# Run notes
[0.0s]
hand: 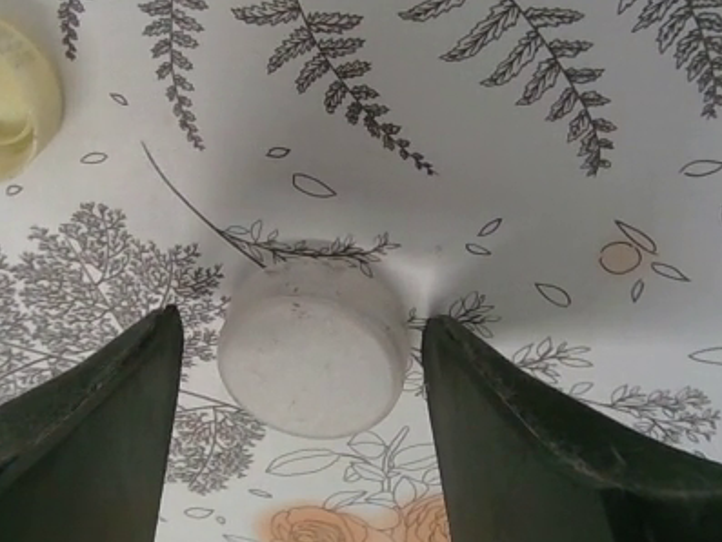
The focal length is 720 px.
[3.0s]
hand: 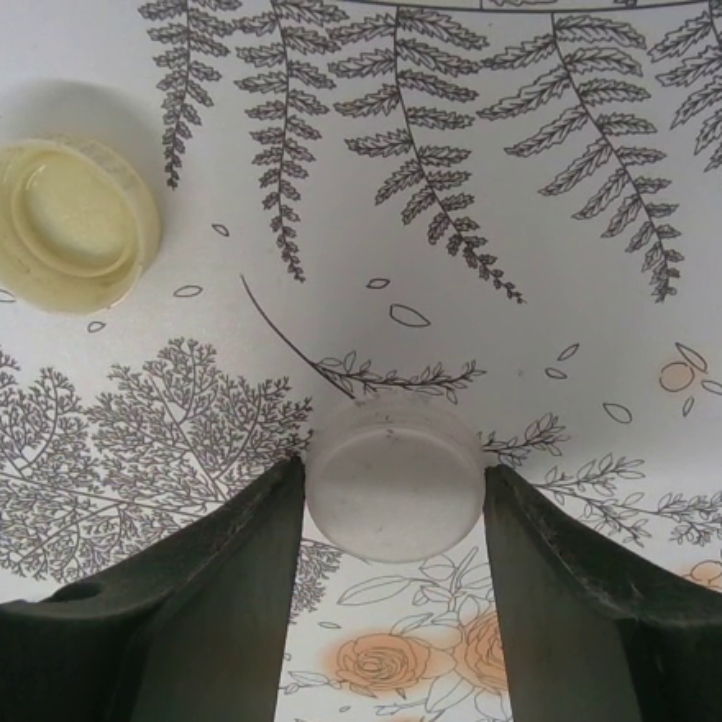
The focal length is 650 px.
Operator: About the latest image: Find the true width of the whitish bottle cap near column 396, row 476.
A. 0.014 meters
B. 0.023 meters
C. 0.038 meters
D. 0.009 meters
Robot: C
